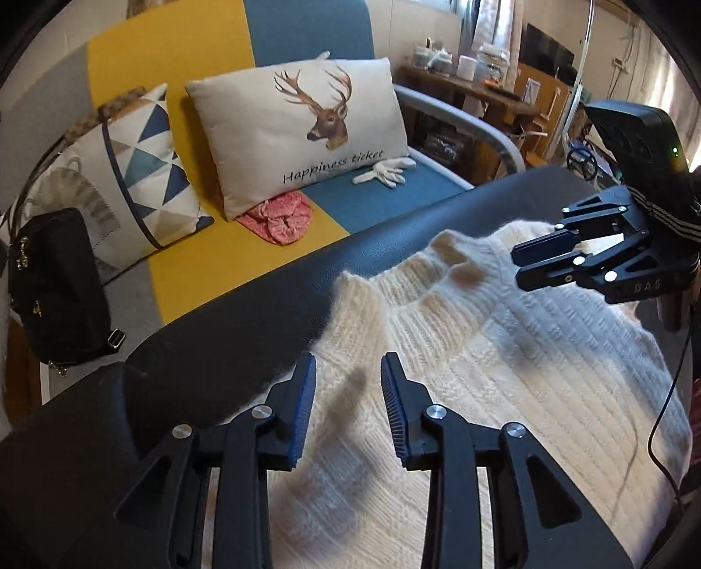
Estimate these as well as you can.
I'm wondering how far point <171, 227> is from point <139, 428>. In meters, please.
about 0.432 m
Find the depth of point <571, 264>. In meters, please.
about 0.130 m
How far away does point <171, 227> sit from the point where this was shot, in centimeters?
about 44.5 cm
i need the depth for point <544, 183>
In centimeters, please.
about 35.5 cm
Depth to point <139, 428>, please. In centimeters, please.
about 13.4 cm
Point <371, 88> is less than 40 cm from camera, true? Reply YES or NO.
NO
